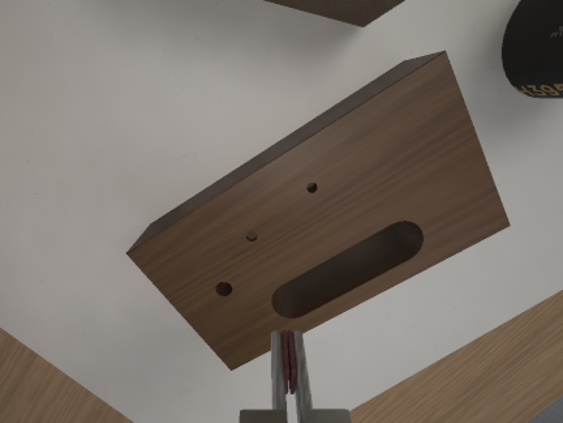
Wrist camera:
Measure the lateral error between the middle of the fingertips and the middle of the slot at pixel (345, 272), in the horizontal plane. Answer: 4.5 centimetres.
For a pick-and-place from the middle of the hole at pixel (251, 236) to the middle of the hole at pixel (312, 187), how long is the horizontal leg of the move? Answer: 4.7 centimetres.
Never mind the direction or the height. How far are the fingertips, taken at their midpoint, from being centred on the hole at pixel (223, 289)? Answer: 3.9 centimetres.
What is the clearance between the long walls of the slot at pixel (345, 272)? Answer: 2.9 centimetres.
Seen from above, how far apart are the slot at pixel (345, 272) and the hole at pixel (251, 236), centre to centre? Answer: 6.6 centimetres.
